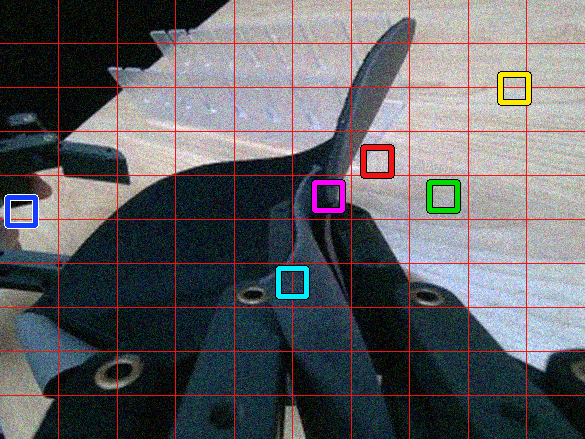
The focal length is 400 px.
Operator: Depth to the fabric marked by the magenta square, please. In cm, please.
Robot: 10.2
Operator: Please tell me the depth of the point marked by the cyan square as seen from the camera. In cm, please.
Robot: 6.9
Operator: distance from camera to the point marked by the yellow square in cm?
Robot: 26.8
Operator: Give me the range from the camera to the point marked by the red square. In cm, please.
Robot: 27.3
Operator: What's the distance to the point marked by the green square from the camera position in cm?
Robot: 23.4
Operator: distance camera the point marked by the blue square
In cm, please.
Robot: 42.8
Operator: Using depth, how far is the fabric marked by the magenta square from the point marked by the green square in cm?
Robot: 15.4
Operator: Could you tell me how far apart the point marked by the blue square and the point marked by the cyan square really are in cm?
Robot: 46.8
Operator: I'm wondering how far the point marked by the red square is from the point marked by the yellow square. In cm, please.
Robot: 10.3
